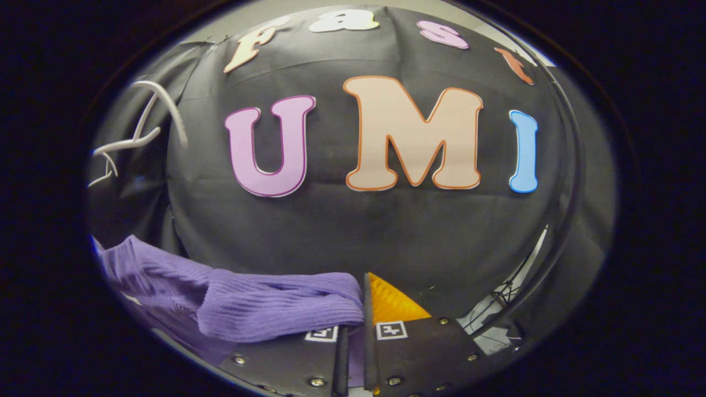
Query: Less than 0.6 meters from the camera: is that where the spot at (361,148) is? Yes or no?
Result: Yes
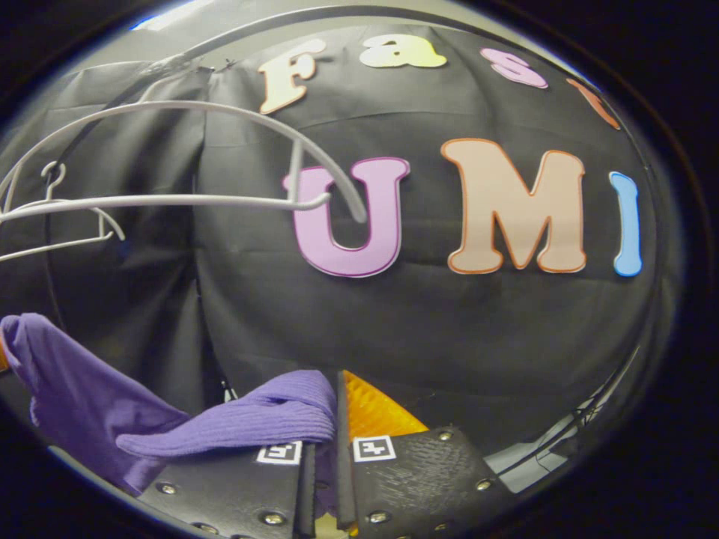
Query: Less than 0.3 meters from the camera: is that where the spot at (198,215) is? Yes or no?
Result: No
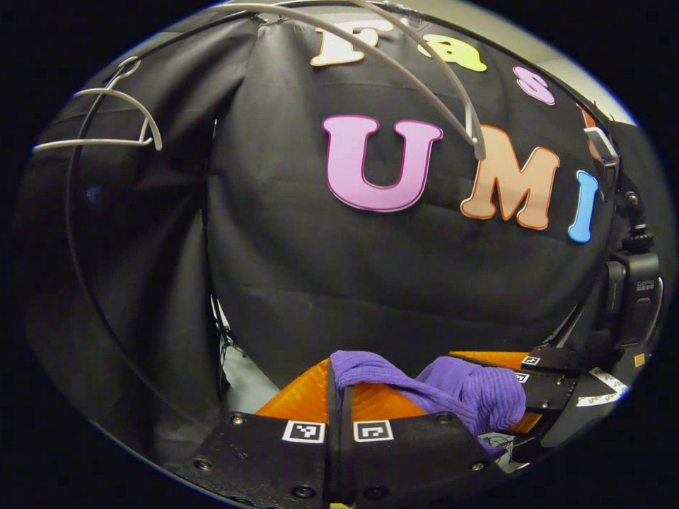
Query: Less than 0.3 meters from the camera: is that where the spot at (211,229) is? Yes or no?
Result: No
